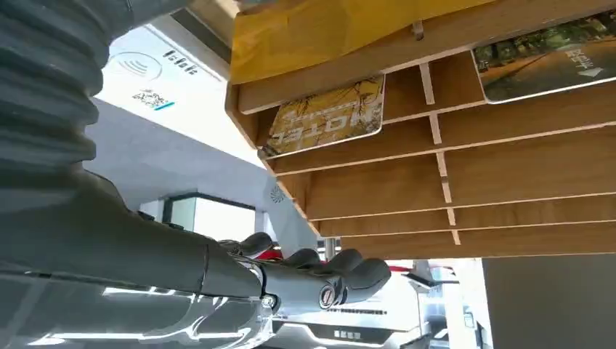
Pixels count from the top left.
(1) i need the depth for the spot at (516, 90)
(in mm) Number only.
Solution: 97
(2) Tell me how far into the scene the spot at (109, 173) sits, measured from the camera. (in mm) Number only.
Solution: 2684
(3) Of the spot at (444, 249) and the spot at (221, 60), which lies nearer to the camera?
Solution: spot at (221, 60)
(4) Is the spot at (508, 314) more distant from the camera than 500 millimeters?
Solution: No.
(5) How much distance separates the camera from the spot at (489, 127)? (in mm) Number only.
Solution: 155
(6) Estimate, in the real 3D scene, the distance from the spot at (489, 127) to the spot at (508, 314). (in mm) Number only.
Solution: 225
